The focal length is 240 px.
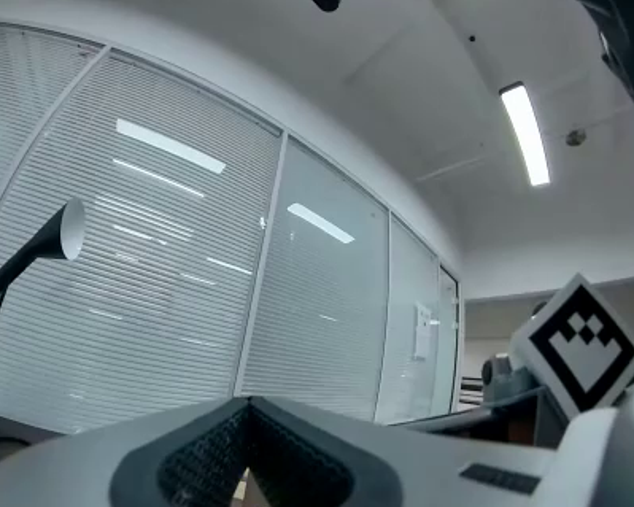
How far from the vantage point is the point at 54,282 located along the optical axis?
465mm

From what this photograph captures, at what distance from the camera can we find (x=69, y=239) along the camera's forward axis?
1.130 feet

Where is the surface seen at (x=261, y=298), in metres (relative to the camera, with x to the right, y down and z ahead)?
(-0.236, 0.192, 1.006)

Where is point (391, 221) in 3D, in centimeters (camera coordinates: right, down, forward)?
(60.3, -25.8, 200.1)

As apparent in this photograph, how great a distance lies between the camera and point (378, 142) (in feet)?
7.242

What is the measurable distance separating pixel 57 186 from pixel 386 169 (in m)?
2.281

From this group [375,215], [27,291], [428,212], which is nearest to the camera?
[27,291]

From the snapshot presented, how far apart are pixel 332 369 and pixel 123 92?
171.3cm

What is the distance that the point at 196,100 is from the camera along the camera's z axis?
39.16 inches

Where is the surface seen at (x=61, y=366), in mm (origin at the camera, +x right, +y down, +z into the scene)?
(-779, 344, 418)

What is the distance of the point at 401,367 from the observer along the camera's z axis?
1.766 metres

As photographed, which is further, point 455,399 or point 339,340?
point 455,399

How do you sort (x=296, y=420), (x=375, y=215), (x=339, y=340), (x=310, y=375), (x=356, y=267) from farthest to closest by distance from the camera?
(x=375, y=215), (x=356, y=267), (x=339, y=340), (x=310, y=375), (x=296, y=420)

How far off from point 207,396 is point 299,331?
524 mm

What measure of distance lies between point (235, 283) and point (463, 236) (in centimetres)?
374.5

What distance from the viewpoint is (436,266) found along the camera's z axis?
262.3 cm

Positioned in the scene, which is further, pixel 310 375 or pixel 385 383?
pixel 385 383

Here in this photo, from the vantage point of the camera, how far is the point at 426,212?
2.688m

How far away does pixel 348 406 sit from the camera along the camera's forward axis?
1.288 m

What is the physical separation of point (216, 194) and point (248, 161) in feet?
0.905

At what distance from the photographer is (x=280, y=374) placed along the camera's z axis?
39.20 inches

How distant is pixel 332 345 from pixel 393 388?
0.799 metres
